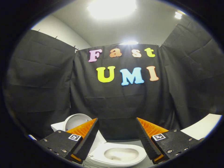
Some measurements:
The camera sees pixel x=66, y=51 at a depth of 4 feet.
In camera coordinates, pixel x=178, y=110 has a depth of 2 feet.
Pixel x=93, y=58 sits 5 feet from the camera.
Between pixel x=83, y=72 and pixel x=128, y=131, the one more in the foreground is pixel x=128, y=131.
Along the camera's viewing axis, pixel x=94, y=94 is 4 feet out.
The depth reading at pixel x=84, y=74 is 4 feet.
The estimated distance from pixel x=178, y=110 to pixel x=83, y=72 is 5 feet.
